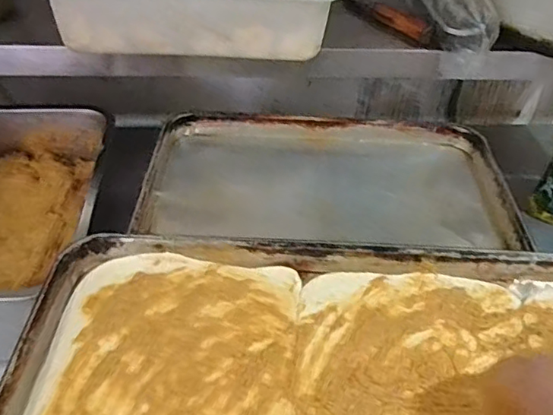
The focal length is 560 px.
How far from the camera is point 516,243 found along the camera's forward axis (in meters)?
0.59

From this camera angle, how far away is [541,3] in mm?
723

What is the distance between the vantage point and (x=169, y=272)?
51.7cm

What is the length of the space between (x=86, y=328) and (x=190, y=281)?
0.09m

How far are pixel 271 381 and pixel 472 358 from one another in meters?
0.16

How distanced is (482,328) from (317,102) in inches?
25.78

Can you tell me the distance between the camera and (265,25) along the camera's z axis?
606 millimetres

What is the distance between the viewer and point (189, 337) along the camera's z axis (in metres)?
0.47

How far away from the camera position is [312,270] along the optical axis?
0.52 metres

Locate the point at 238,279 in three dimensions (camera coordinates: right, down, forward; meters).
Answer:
(-0.034, 0.063, 0.516)

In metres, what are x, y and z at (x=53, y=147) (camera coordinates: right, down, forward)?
(-0.338, -0.091, 0.851)

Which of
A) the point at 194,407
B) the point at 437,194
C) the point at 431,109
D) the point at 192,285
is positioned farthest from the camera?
the point at 431,109

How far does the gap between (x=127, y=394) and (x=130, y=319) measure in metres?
0.07

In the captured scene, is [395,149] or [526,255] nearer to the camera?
[526,255]

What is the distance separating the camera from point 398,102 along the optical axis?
3.607 ft

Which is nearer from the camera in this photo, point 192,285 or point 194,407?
point 194,407

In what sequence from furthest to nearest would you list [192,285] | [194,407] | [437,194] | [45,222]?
[45,222], [437,194], [192,285], [194,407]

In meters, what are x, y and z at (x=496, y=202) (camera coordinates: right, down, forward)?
(0.246, -0.007, 0.632)

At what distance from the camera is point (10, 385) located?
418 mm

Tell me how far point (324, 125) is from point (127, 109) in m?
0.48

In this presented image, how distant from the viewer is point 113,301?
0.49 meters

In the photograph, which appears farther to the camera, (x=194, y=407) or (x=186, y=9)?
(x=186, y=9)

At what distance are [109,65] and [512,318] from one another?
1.828ft
